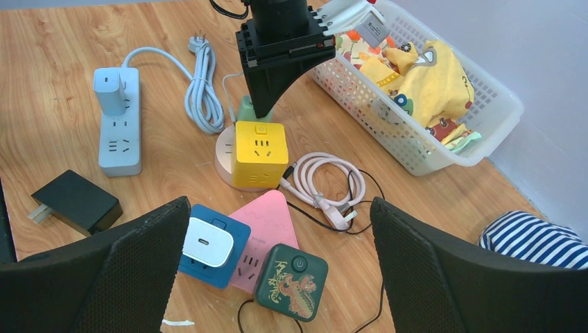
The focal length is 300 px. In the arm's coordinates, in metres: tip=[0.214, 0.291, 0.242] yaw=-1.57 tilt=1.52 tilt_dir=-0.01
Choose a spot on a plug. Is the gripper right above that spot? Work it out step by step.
Plug: at (109, 86)
Spot straight below the gripper: (230, 303)
Error right in the picture: about -0.181 m
Error up in the picture: about 0.215 m
Picture right, in the arm's axes = (cos(yaw), sin(yaw)) = (cos(-1.57), sin(-1.57)) = (0.001, -1.000)
Picture up, in the arm's axes = (-sin(yaw), cos(yaw)) = (1.000, 0.001)
Move = error right * picture right + error up * picture up = -0.181 * (0.001, -1.000) + 0.215 * (1.000, 0.001) = (0.215, 0.181) m
Target = tip + move = (0.214, 0.291) + (0.215, 0.181) = (0.429, 0.472) m
Length of the move = sqrt(0.215^2 + 0.181^2) = 0.281 m
Lined up (within 0.02 m)? 0.281 >= 0.02, so no
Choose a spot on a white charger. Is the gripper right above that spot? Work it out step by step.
White charger: at (209, 241)
Spot straight below the gripper: (230, 303)
Error right in the picture: about -0.032 m
Error up in the picture: about 0.015 m
Picture right, in the arm's axes = (cos(yaw), sin(yaw)) = (cos(-1.57), sin(-1.57)) = (0.001, -1.000)
Picture up, in the arm's axes = (-sin(yaw), cos(yaw)) = (1.000, 0.001)
Move = error right * picture right + error up * picture up = -0.032 * (0.001, -1.000) + 0.015 * (1.000, 0.001) = (0.015, 0.032) m
Target = tip + move = (0.214, 0.291) + (0.015, 0.032) = (0.229, 0.323) m
Length of the move = sqrt(0.015^2 + 0.032^2) = 0.035 m
Lined up (within 0.02 m)? 0.035 >= 0.02, so no
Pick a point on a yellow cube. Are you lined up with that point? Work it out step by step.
Yellow cube: at (260, 152)
Spot straight below the gripper: (230, 303)
Error right in the picture: about 0.006 m
Error up in the picture: about 0.140 m
Picture right, in the arm's axes = (cos(yaw), sin(yaw)) = (cos(-1.57), sin(-1.57)) = (0.001, -1.000)
Picture up, in the arm's axes = (-sin(yaw), cos(yaw)) = (1.000, 0.001)
Move = error right * picture right + error up * picture up = 0.006 * (0.001, -1.000) + 0.140 * (1.000, 0.001) = (0.140, -0.006) m
Target = tip + move = (0.214, 0.291) + (0.140, -0.006) = (0.354, 0.285) m
Length of the move = sqrt(0.140^2 + (-0.006)^2) = 0.140 m
Lined up (within 0.02 m)? 0.140 >= 0.02, so no
